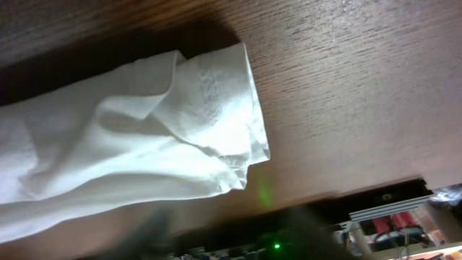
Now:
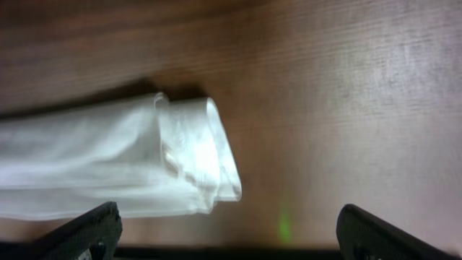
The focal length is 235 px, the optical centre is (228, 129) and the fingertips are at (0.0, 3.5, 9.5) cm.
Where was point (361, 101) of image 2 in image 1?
[314, 36]
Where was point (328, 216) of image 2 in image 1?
[302, 172]
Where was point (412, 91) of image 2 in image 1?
[366, 13]
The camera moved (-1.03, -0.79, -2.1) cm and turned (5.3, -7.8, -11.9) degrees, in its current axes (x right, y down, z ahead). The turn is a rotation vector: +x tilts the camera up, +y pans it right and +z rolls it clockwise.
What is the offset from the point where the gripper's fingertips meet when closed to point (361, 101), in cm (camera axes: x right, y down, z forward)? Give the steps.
Same point in image 1: (314, 36)
Lens distortion: small
Without the rotation = (314, 36) rotated by (-5.3, 7.8, 11.9) degrees = (365, 78)
Shift in y = 78 - 101 = -23 px
Pixels from centre = 78 - 129 = -51 px
Depth = (focal length · move down - pixels from centre · move ahead) / shift = (235 · (-0.79) - (-51) · (-2.1)) / (-23) = (-185.65 - 107.1) / (-23) = -292.75 / (-23) = 12.7 cm
Right of the camera = (x - centre x) · depth / focal length = (361 - 228) · 12.7 / 235 = 7.2 cm
Down from the camera = (y - centre y) · depth / focal length = (101 - 129) · 12.7 / 235 = -1.5 cm
Offset = (right, down, depth) - fingertips = (7.2, -1.5, 12.7) - (0.0, 3.5, 9.5) = (7.2, -5.0, 3.2) cm
Would closing now pinch that exact spot? no
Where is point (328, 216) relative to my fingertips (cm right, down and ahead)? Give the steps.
Same point in image 1: (302, 172)
Lens distortion: small
Without the rotation = (302, 172) rotated by (-5.3, 7.8, 11.9) degrees = (327, 217)
Shift in x = 327 - 328 = -1 px, too small to triangulate
Depth by eye ≈ 23.0 cm
Right of the camera = (x - centre x) · depth / focal length = (328 - 228) · 23.0 / 235 = 9.8 cm
Down from the camera = (y - centre y) · depth / focal length = (216 - 129) · 23.0 / 235 = 8.5 cm
Offset = (right, down, depth) - fingertips = (9.8, 8.5, 23.0) - (0.0, 3.5, 9.5) = (9.8, 5.0, 13.5) cm
Would closing now pinch that exact spot? no
